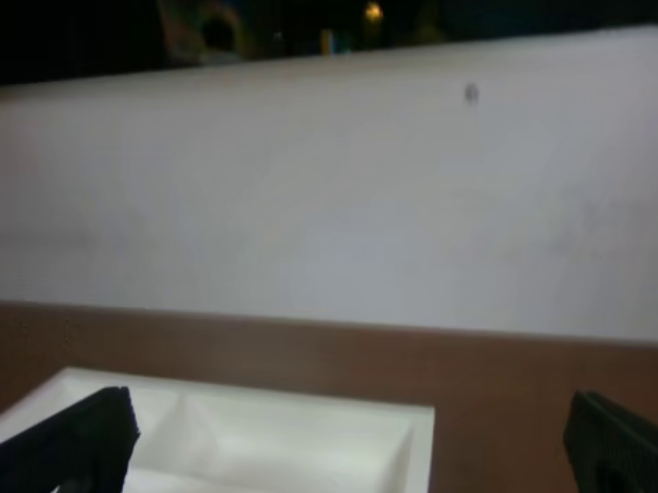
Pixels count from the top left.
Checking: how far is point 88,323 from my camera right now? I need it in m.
0.772 meters

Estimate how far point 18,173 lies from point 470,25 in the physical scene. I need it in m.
0.774 meters

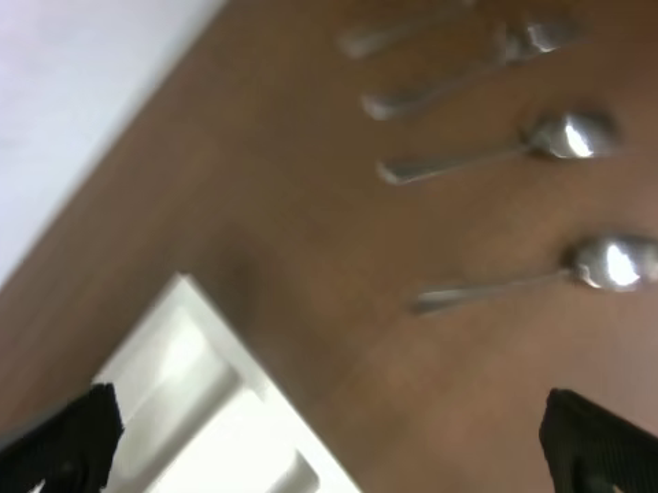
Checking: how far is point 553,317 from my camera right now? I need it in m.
0.333 meters

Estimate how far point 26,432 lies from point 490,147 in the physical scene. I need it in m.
0.369 meters

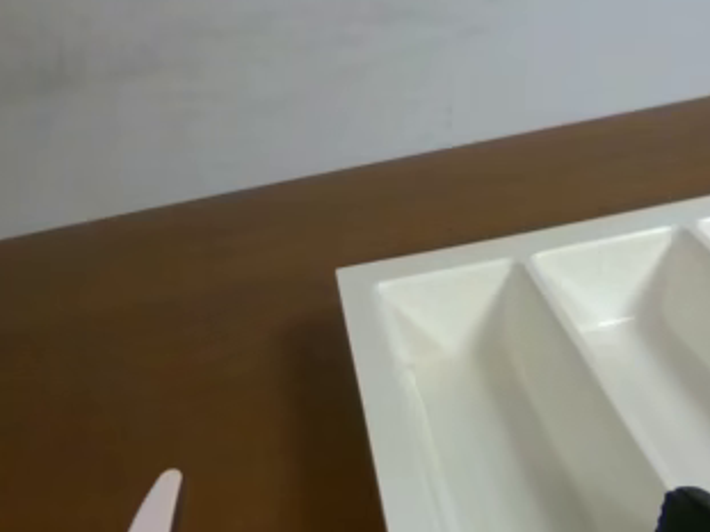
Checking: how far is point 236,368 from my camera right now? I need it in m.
0.411 meters

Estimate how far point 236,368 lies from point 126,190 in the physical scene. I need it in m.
0.265 meters

